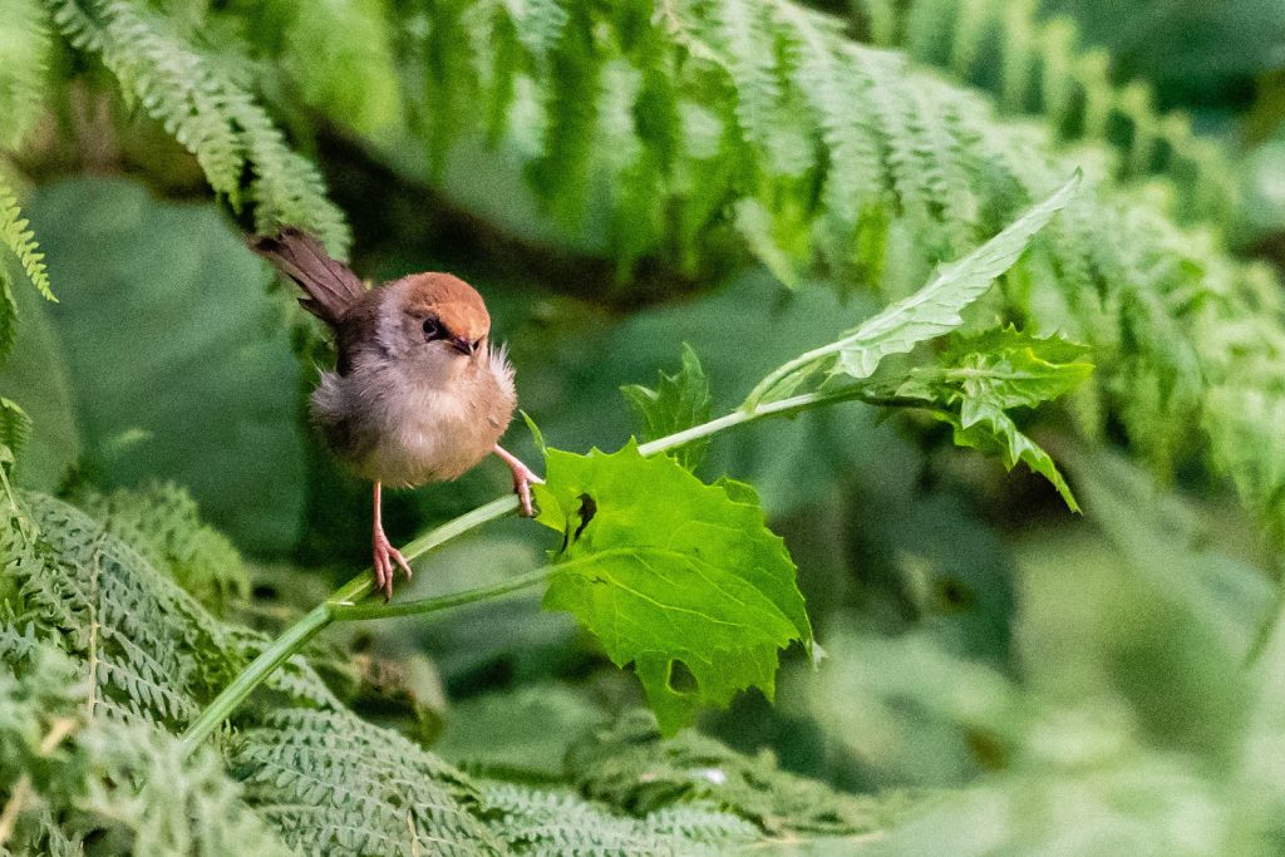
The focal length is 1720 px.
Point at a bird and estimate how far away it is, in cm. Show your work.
Location: (404, 378)
Edges: (299, 228), (525, 515)
Apparent span = √((525 − 299)² + (515 − 228)²) = 365 px
Real span ≈ 9.2 cm
Distance = focal length × real span ÷ apparent span = 1720 × 9.2 ÷ 365 = 43.4 cm
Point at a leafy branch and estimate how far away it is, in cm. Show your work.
Location: (703, 530)
Edges: (190, 748), (1076, 182)
Apparent span = √((1076 − 190)² + (748 − 182)²) = 1051 px
Real span ≈ 23.0 cm
Distance = focal length × real span ÷ apparent span = 1720 × 23.0 ÷ 1051 = 37.6 cm
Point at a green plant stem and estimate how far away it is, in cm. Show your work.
Location: (453, 530)
Edges: (181, 740), (916, 400)
Apparent span = √((916 − 181)² + (740 − 400)²) = 810 px
Real span ≈ 17.5 cm
Distance = focal length × real span ÷ apparent span = 1720 × 17.5 ÷ 810 = 37.2 cm
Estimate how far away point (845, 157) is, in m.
0.51
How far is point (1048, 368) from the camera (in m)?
0.39
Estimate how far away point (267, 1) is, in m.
0.52
